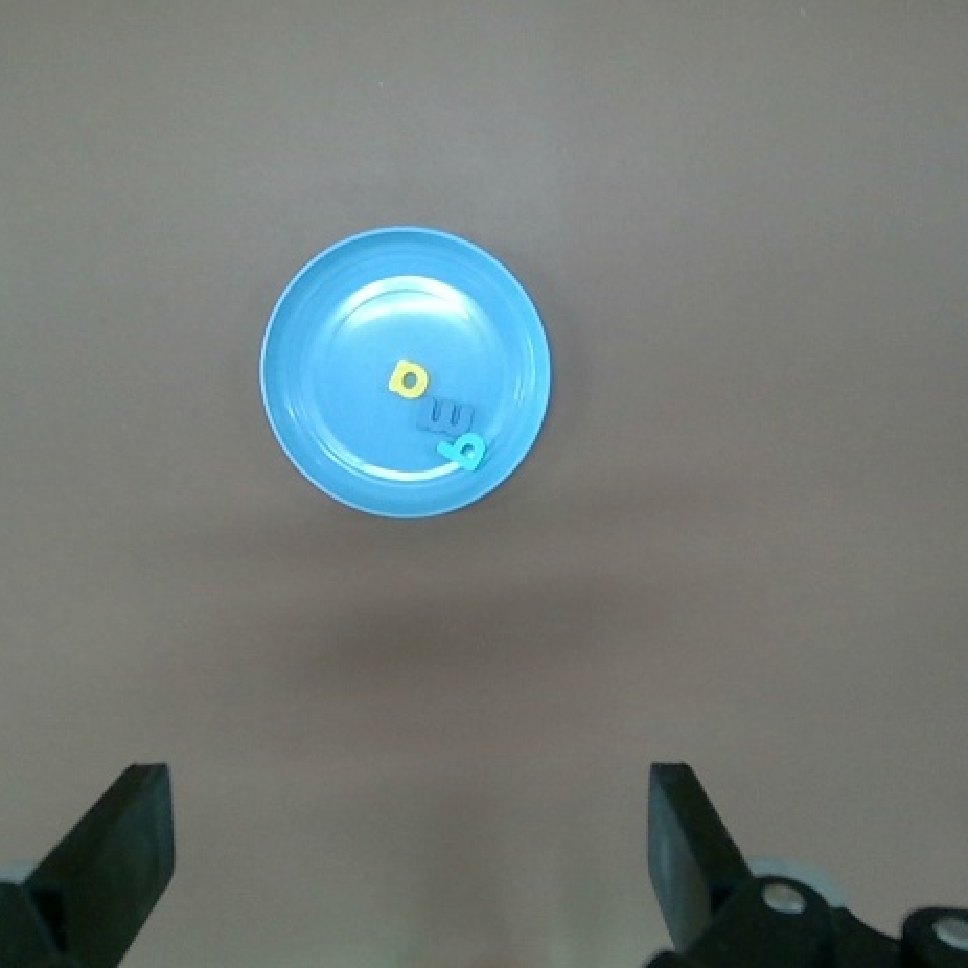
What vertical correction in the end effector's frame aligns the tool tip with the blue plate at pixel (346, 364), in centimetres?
10.4 cm up
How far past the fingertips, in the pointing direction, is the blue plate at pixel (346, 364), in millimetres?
415 mm
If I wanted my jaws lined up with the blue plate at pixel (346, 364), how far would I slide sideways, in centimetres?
7.3 cm to the left
